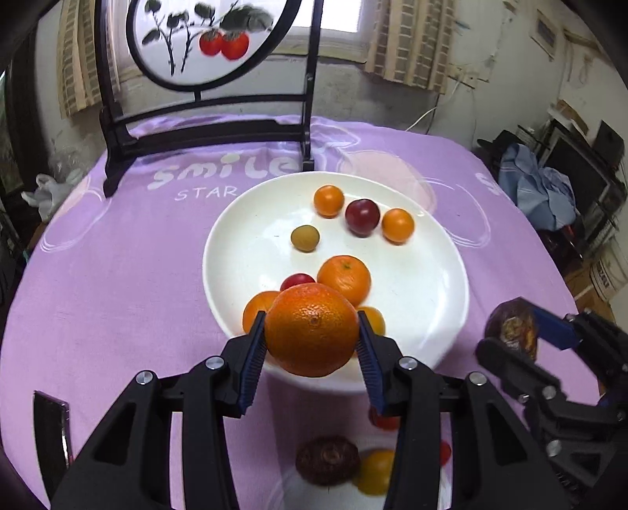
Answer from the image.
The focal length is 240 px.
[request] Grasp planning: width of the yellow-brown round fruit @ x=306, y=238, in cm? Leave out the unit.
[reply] 3
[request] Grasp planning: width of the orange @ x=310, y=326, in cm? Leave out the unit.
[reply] 4
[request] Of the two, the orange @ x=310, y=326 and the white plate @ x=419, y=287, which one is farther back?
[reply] white plate
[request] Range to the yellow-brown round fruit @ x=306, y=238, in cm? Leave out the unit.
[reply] 23
